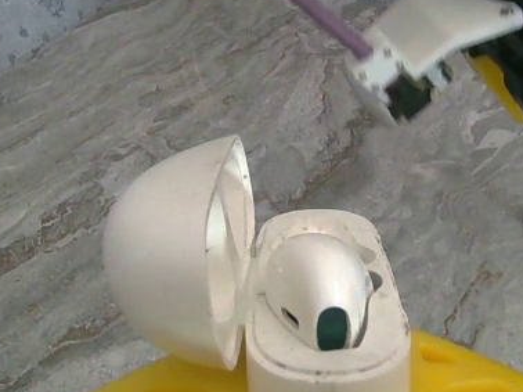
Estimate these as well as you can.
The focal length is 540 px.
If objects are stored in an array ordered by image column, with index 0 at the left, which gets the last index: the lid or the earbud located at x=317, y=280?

the earbud

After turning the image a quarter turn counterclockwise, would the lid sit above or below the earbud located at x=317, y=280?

below

